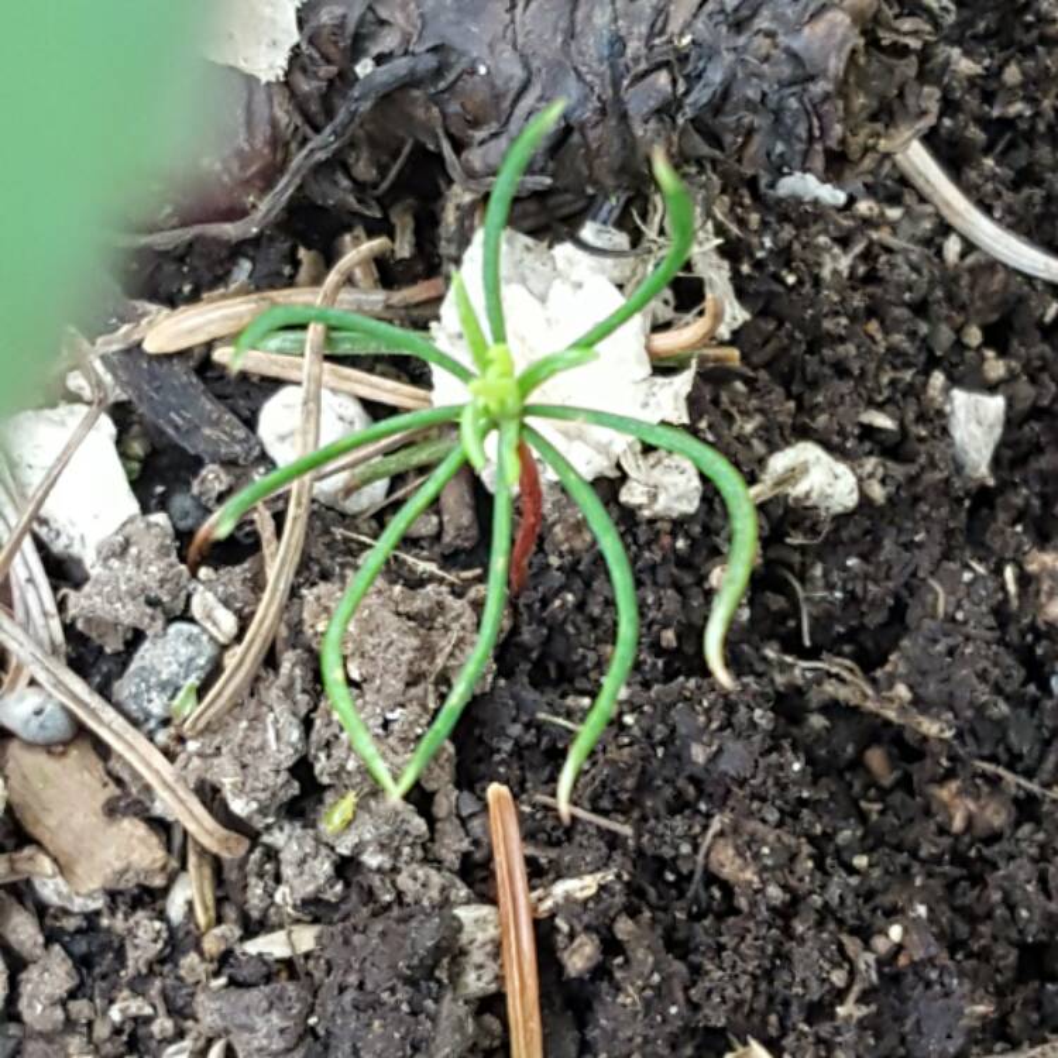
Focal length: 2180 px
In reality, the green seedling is 3 cm wide.
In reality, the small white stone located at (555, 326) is 1 cm wide.
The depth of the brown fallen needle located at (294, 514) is 11 cm.
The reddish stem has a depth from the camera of 10 cm.
